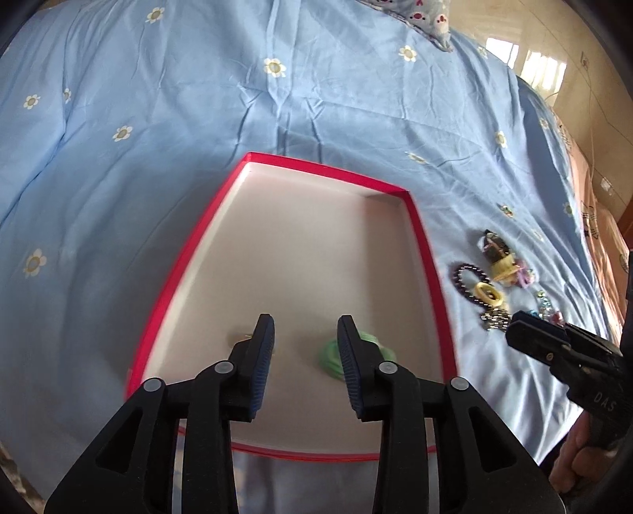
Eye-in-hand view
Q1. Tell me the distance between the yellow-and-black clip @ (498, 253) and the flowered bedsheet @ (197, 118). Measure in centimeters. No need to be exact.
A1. About 54 centimeters.

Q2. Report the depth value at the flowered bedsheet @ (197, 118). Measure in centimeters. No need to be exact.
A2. 37 centimeters.

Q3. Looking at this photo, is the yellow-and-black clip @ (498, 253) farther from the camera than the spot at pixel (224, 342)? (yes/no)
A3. Yes.

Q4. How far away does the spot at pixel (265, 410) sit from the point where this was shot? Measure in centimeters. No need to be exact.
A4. About 13 centimeters.

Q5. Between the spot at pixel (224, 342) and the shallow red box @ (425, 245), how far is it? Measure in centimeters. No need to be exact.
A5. approx 20 centimeters

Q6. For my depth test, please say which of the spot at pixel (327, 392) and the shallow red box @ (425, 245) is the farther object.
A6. Farther: the shallow red box @ (425, 245)

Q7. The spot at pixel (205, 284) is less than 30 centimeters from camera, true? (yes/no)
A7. Yes.

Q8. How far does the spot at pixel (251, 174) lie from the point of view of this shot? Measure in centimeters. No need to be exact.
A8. 28 centimeters or so.

